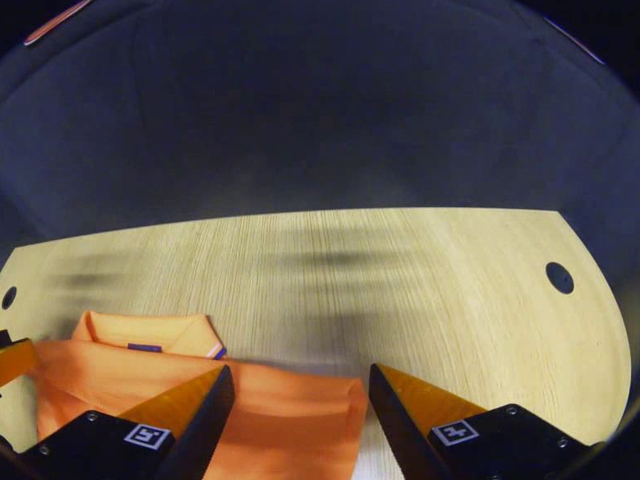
Guess how far pixel column 278, row 350 is from the lens. Report lengths in inches. A rough figure will do. Number only.
7
What distance is there between pixel column 375, row 265 and pixel column 507, row 283? Report lengths in inches. A rough figure will do. Number only.
6
Which is nearer to the camera, would you say: pixel column 500, row 354 or pixel column 507, row 283?
pixel column 500, row 354
which one is more distant pixel column 206, row 429 or pixel column 375, row 265
pixel column 375, row 265
